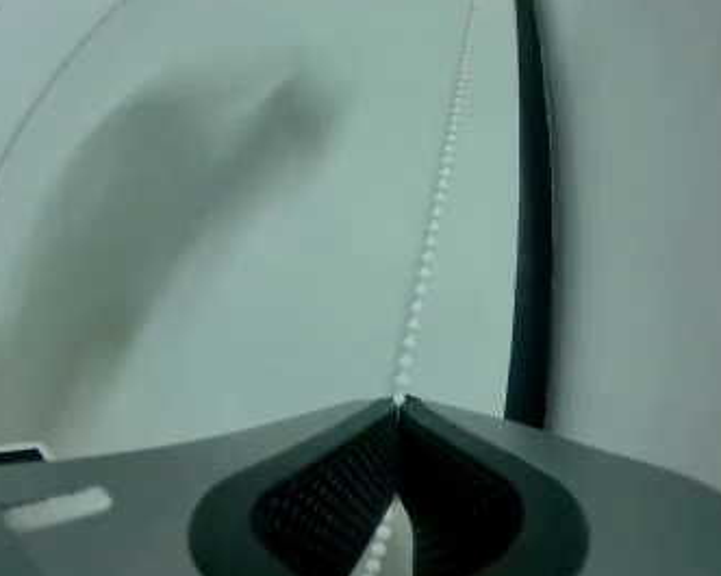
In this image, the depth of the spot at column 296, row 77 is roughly 25 cm.
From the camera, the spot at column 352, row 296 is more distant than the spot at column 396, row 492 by 10 cm.
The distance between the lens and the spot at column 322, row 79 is 25 cm.
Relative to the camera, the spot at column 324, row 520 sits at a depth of 8 cm.
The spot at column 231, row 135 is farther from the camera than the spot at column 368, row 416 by 15 cm.
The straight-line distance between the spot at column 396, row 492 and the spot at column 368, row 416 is 4 cm.
